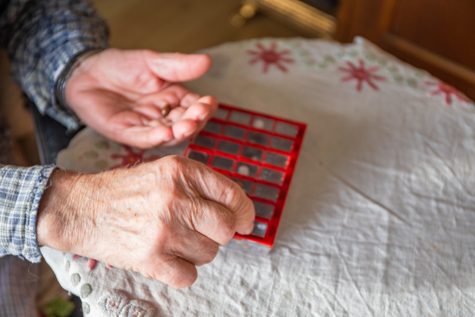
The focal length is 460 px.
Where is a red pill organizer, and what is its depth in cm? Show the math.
Location: (253, 164)
Opposite edges: (235, 107), (270, 250)
Apparent size = √((270 − 235)² + (250 − 107)²) = 147 px
True size ≈ 13.5 cm
Depth = focal length × true size ÷ apparent size = 460 × 13.5 ÷ 147 = 42.2 cm
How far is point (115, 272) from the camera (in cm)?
36.8
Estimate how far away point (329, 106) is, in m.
0.482
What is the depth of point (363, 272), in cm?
37.9
